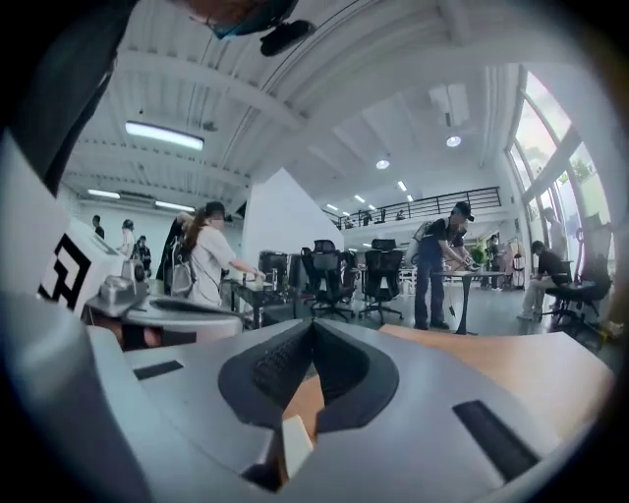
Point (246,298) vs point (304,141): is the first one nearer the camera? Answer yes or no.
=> yes
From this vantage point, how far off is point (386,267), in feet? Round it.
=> approximately 6 ft
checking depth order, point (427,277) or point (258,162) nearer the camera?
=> point (427,277)
